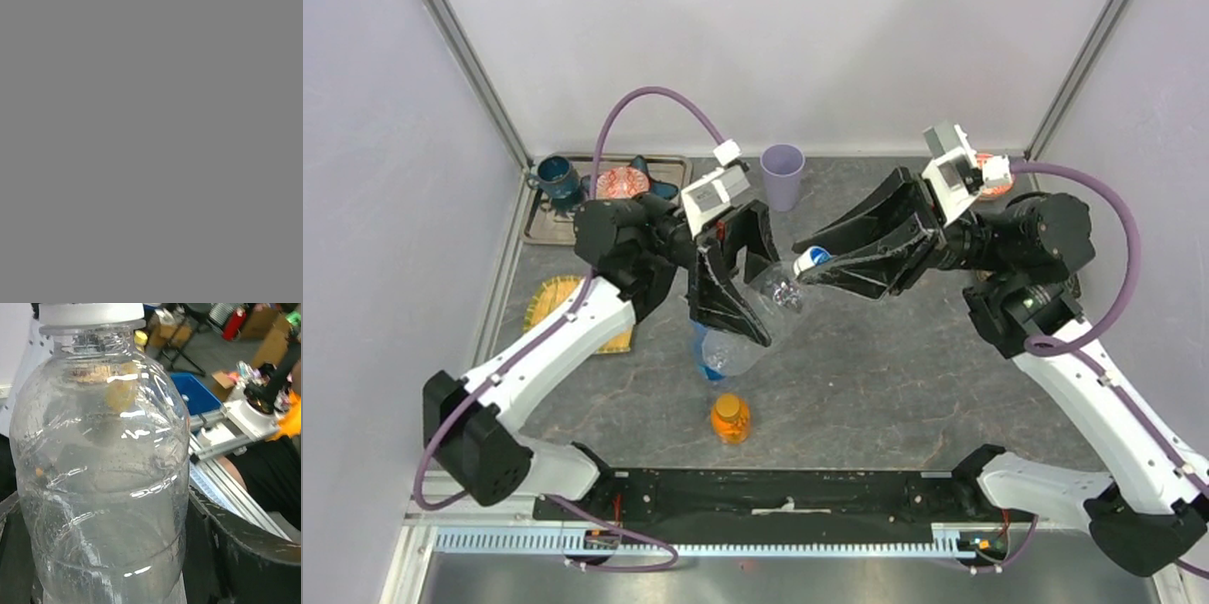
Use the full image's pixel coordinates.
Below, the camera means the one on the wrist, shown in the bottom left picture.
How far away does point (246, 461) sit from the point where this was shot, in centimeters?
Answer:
102.9 centimeters.
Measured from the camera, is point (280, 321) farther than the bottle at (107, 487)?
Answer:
Yes.
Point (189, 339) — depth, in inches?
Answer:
Around 123.3 inches.
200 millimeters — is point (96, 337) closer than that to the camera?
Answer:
Yes.
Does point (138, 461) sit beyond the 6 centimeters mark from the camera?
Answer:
Yes.
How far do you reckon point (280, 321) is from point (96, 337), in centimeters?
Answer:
Best guess: 354.4 centimeters.
